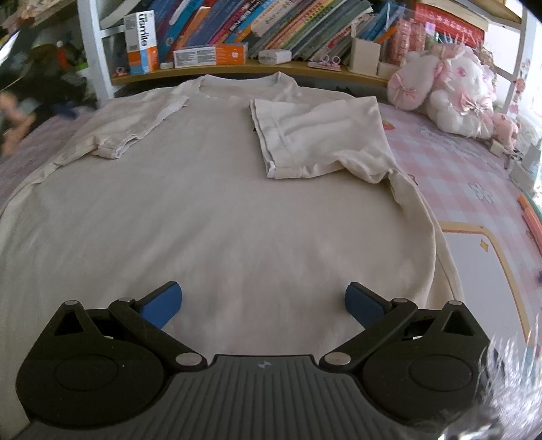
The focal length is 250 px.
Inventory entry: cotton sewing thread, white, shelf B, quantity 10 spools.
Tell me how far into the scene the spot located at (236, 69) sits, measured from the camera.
40.9 centimetres.
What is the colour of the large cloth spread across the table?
The large cloth is beige.
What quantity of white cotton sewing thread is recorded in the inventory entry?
The recorded quantity is 10 spools.
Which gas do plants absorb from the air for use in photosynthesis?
Plants absorb carbon dioxide for use in photosynthesis.
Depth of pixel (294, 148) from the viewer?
25.8 centimetres.
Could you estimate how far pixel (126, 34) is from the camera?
34.3 centimetres.
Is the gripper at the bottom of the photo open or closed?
It is open.
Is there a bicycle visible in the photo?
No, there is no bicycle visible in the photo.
